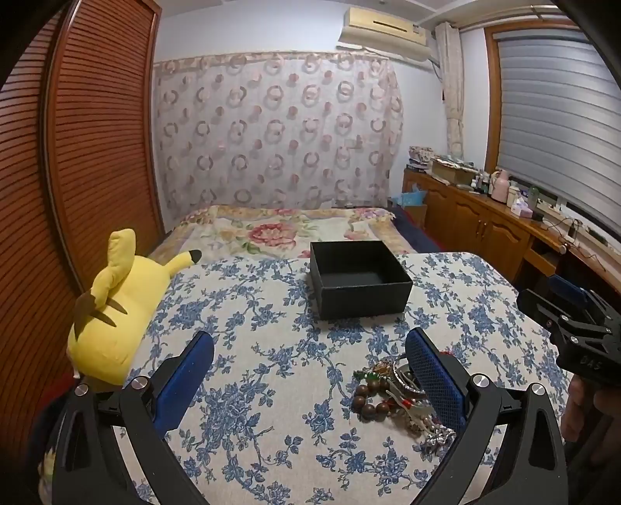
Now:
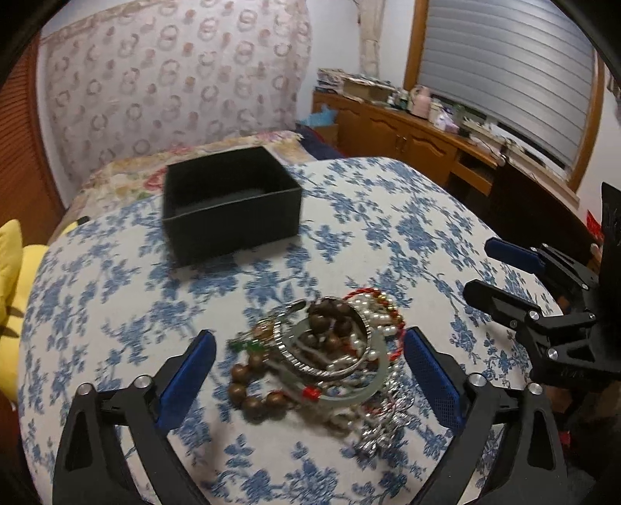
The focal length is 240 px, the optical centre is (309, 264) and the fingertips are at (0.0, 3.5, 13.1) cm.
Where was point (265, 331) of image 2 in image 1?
[381, 368]
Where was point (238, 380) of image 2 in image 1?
[362, 394]
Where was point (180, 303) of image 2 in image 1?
[321, 344]
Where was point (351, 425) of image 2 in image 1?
[422, 431]
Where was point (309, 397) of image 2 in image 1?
[406, 404]
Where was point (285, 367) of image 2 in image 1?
[396, 386]
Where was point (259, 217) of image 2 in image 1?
[383, 298]
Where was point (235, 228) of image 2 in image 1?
[366, 302]
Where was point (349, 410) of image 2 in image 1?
[423, 420]
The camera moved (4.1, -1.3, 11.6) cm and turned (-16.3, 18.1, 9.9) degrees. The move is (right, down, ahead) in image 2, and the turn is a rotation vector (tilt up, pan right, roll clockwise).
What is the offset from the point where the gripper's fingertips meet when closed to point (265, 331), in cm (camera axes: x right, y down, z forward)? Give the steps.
In image 1: (381, 368)
Lens distortion: too large to triangulate
Depth by eye ≈ 16.4 cm
Right of the camera ≈ -3.2 cm
Down from the camera ≈ 4.8 cm
Offset = (right, down, depth) − fingertips = (-3.2, 4.8, 16.4) − (0.0, 3.5, 13.1) = (-3.2, 1.3, 3.3) cm
Between the fingers? no
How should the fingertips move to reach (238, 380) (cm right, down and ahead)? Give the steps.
In image 1: (362, 394)
Lens distortion: too large to triangulate
Depth by eye ≈ 13.8 cm
Right of the camera ≈ -4.6 cm
Down from the camera ≈ 7.6 cm
Offset = (right, down, depth) − fingertips = (-4.6, 7.6, 13.8) − (0.0, 3.5, 13.1) = (-4.6, 4.1, 0.7) cm
Between the fingers? no
